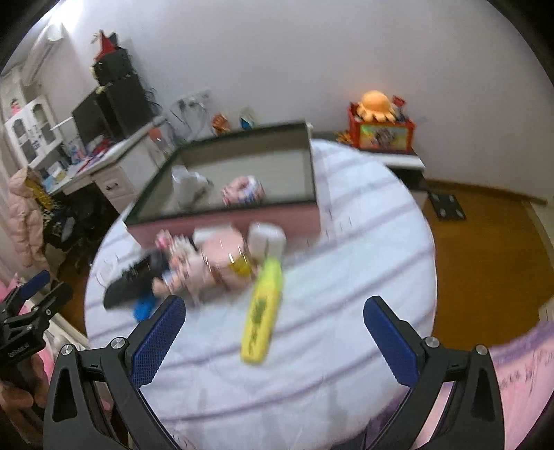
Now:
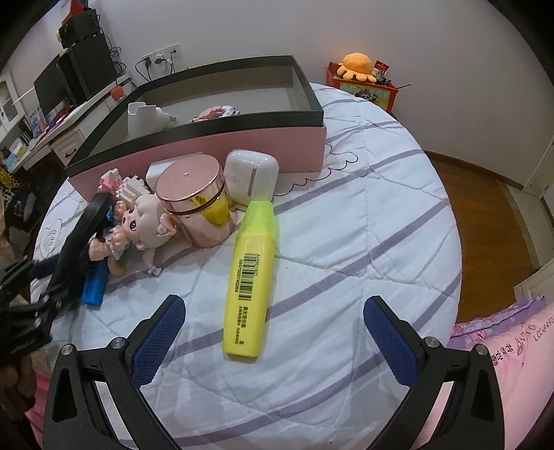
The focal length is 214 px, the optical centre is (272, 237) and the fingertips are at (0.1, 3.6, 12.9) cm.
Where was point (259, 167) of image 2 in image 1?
[271, 238]
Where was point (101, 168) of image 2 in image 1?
[154, 226]
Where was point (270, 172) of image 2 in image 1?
[280, 242]
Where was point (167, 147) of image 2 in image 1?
[206, 216]
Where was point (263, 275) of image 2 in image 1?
[269, 310]
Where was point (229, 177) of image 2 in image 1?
[251, 243]
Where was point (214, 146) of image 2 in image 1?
[240, 218]
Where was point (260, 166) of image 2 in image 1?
[272, 238]
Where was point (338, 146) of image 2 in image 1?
[337, 213]
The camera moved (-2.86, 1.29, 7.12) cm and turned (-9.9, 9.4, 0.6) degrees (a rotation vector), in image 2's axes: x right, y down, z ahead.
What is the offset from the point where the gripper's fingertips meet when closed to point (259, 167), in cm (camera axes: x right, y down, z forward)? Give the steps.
Match in image 1: (271, 238)
Lens distortion: small
Without the rotation = (271, 238) rotated by (9.9, -9.4, -0.6) degrees = (235, 201)
Parallax in y = 201 − 167 = 34 px
Pixels from centre = 201 − 237 = -36 px
Depth = (focal length × move down − pixels from centre × move ahead) / parallax = (214 × 1.29 − (-36) × 7.12) / 34 = (276.06 − (-256.32)) / 34 = 532.38 / 34 = 15.7 cm
Right of the camera ≈ -1.0 cm
Down from the camera ≈ -5.3 cm
Offset = (right, down, depth) − fingertips = (-1.0, -5.3, 15.7) − (0.1, 3.6, 12.9) = (-1.1, -8.9, 2.8) cm
Between the fingers? no
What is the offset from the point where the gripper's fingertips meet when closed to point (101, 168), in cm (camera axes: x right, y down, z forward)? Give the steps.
Match in image 1: (154, 226)
Lens distortion: too large to triangulate
Estimated depth ≈ 15.5 cm
Right of the camera ≈ -17.2 cm
Down from the camera ≈ -7.0 cm
Offset = (right, down, depth) − fingertips = (-17.2, -7.0, 15.5) − (0.1, 3.6, 12.9) = (-17.3, -10.6, 2.6) cm
Between the fingers? no
